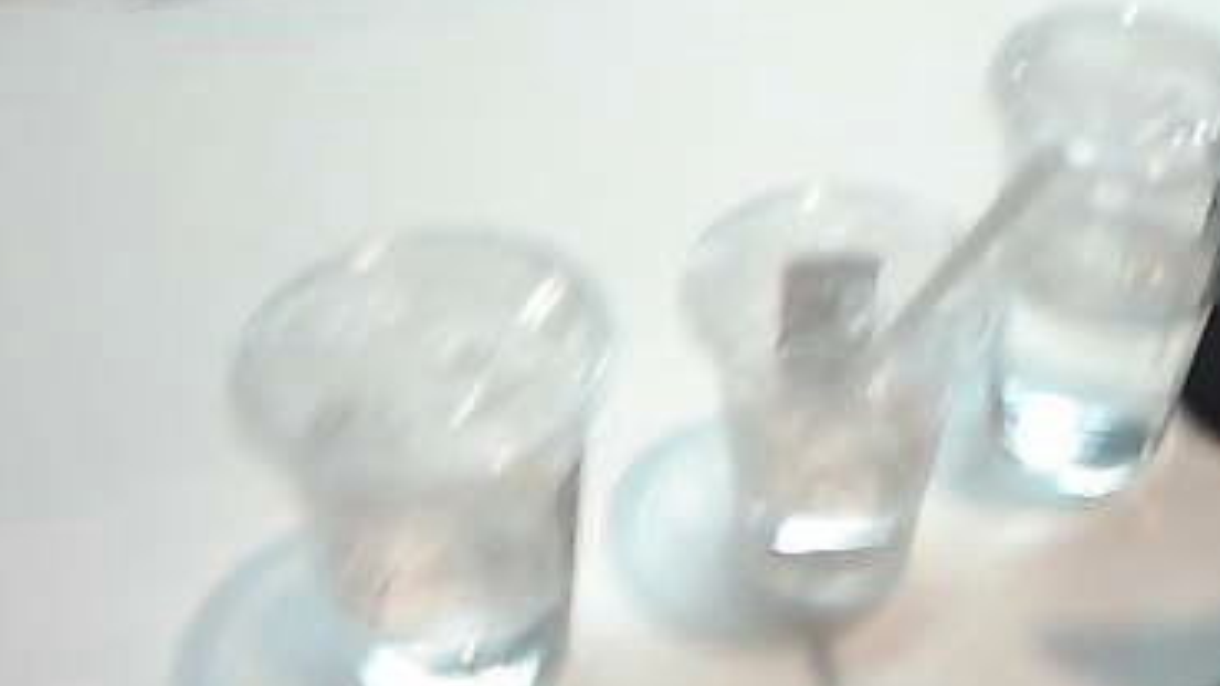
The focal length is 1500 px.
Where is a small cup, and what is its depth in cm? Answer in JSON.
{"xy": [419, 379], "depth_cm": 38.5}
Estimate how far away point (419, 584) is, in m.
0.395
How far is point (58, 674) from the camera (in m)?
0.450
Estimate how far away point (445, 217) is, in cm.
63.4
